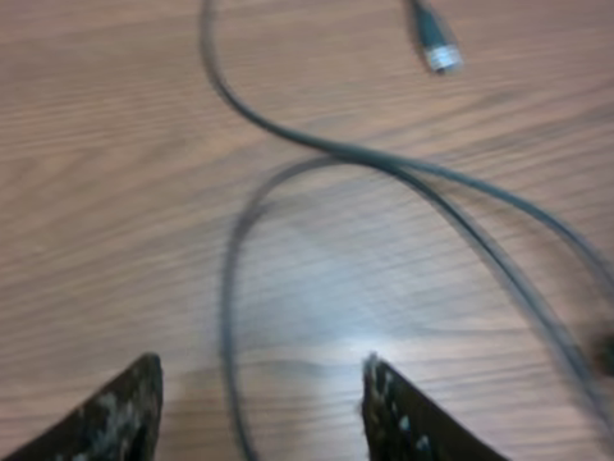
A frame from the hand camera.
What side-to-side motion aligns the claw with the small plug at (441, 55)?
0.100m right
how far ahead of the gripper tips is the small plug at (441, 55) along its axis
0.186m
